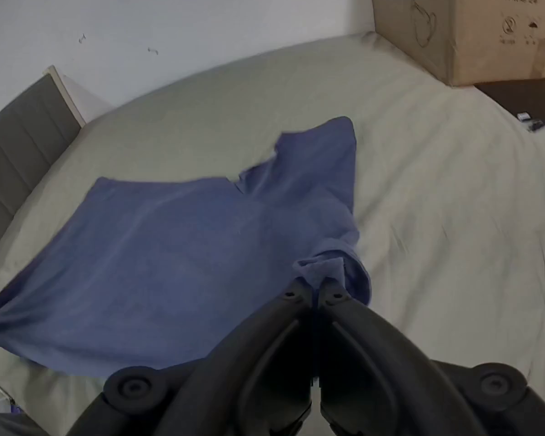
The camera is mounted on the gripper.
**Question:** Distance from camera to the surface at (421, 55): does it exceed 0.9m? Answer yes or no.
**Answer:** No.

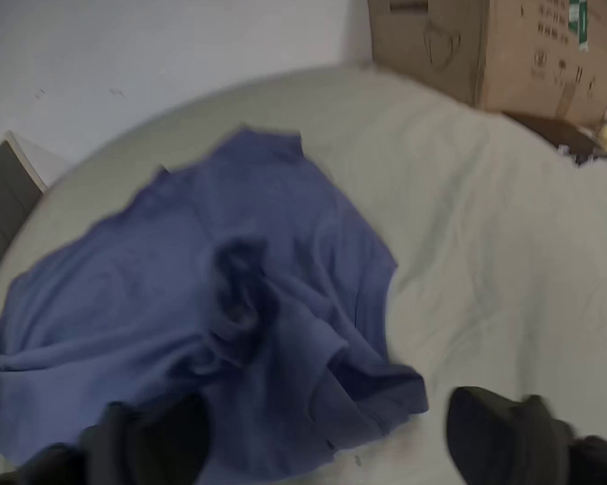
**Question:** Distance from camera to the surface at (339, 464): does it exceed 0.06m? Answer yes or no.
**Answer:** Yes.

